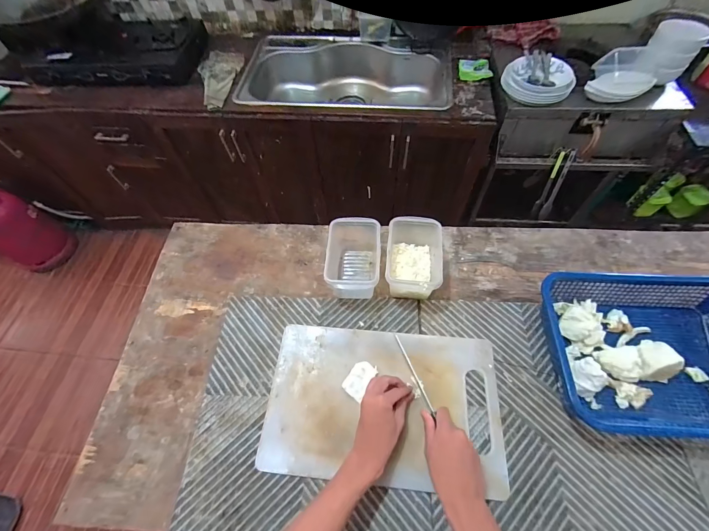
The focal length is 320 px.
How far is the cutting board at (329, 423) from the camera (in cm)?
56.1
